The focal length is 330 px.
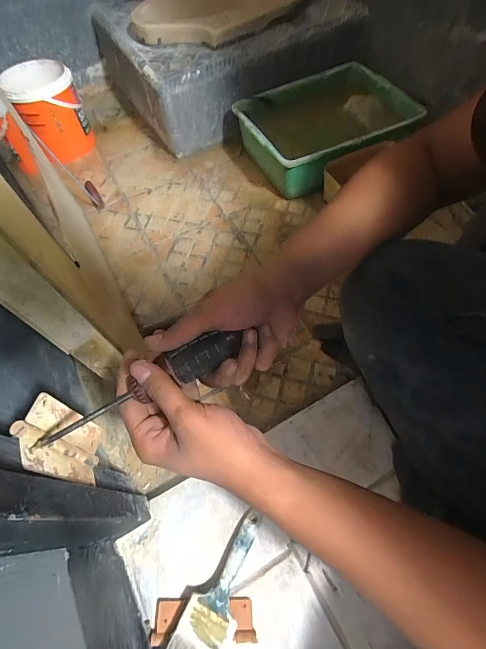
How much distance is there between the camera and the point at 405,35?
2.592 feet

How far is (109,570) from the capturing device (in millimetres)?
390

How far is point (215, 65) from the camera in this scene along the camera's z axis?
0.793 meters

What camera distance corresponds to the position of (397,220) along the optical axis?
1.246 ft

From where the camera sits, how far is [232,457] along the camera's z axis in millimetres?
259

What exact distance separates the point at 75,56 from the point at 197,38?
1.843 feet

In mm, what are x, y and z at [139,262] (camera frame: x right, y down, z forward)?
(-237, -141, 751)

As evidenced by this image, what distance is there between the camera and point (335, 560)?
24.3 cm

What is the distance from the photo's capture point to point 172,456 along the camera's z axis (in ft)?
0.860

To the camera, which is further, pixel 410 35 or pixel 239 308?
pixel 410 35

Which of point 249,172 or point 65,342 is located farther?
point 249,172

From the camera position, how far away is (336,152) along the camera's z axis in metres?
0.715

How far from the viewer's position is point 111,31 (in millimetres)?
914

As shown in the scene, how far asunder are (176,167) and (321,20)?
1.684 ft

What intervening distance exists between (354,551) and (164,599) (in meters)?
0.309

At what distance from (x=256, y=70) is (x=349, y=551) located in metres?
0.972

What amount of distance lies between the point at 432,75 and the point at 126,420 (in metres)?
0.974

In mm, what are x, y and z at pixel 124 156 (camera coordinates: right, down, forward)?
(-347, -490, 958)

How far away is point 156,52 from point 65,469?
0.977 meters

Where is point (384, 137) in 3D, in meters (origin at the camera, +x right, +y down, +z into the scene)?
(0.315, -0.418, 0.732)

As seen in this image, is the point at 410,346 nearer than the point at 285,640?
Yes

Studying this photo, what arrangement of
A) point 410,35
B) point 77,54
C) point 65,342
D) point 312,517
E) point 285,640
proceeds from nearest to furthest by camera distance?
point 312,517 < point 65,342 < point 285,640 < point 410,35 < point 77,54

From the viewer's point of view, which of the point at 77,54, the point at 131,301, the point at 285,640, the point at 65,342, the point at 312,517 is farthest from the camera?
the point at 77,54
